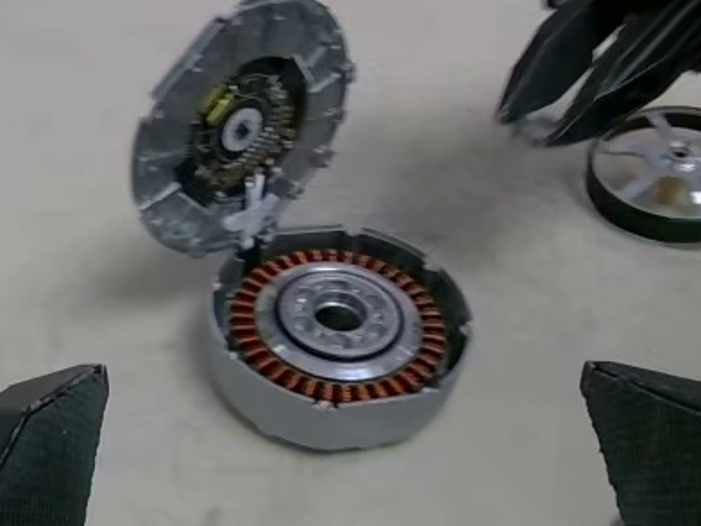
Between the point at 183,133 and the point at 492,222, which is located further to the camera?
the point at 492,222

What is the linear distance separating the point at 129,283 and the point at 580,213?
0.218m

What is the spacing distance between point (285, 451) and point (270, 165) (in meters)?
0.096

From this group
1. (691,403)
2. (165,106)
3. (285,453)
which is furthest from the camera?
(285,453)

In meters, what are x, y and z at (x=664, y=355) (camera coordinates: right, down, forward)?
(0.123, 0.037, 0.291)

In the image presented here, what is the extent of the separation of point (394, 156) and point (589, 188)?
3.84 inches

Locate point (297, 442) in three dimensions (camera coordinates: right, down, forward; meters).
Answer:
(-0.017, 0.058, 0.223)

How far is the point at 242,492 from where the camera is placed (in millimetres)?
214

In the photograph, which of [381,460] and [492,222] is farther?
[492,222]

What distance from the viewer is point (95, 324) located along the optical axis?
25.6cm

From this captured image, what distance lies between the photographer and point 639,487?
3.56 inches

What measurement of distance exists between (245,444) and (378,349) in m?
0.054

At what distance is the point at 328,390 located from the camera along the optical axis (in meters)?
0.222

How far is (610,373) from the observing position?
0.333 feet

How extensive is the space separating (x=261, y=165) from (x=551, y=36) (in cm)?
11.5

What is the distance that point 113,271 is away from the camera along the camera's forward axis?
0.914 feet

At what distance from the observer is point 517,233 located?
0.340 metres

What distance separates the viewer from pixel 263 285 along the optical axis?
9.76 inches

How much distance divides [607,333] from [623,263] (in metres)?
0.051

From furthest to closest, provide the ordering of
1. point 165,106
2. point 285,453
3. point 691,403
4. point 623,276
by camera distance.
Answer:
1. point 623,276
2. point 285,453
3. point 165,106
4. point 691,403

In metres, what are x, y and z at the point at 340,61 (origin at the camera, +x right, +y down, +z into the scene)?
(-0.004, -0.063, 0.232)

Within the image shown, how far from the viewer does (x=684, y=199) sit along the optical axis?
0.353 meters

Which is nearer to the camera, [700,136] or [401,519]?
[401,519]
